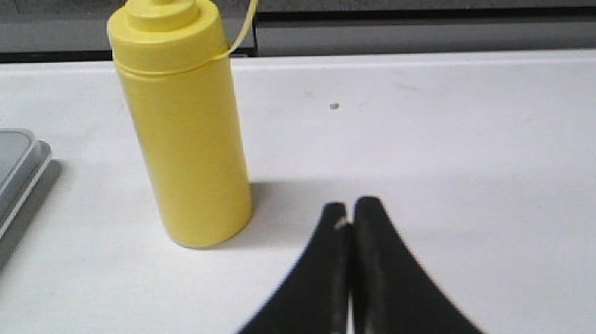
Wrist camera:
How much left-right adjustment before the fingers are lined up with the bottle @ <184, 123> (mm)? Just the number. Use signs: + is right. -100
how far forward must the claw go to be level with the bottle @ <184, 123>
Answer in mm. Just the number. 199
